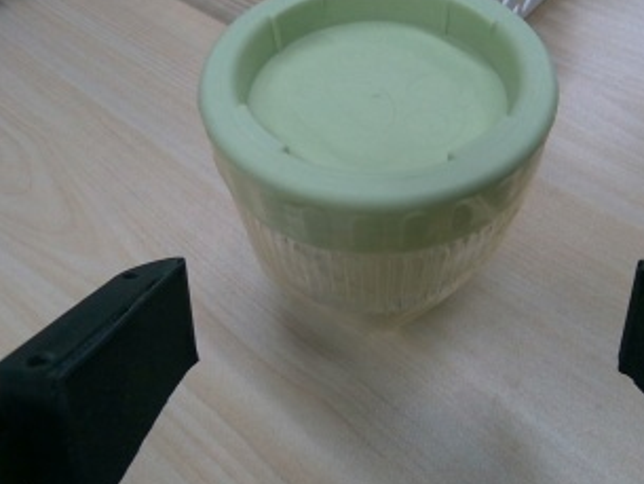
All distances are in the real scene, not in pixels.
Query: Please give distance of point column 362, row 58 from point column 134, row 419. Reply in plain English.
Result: From point column 362, row 58 to point column 134, row 419 it is 9.4 centimetres.
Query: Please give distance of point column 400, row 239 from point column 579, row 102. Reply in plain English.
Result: From point column 400, row 239 to point column 579, row 102 it is 15.8 centimetres.
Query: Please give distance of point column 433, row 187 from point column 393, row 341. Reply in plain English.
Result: From point column 433, row 187 to point column 393, row 341 it is 7.6 centimetres.
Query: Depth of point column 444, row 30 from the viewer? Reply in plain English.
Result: Point column 444, row 30 has a depth from the camera of 11.8 centimetres.
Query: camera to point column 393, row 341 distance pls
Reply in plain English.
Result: Seen from the camera, point column 393, row 341 lies at a depth of 14.6 centimetres.
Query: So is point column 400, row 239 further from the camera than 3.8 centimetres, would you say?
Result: yep
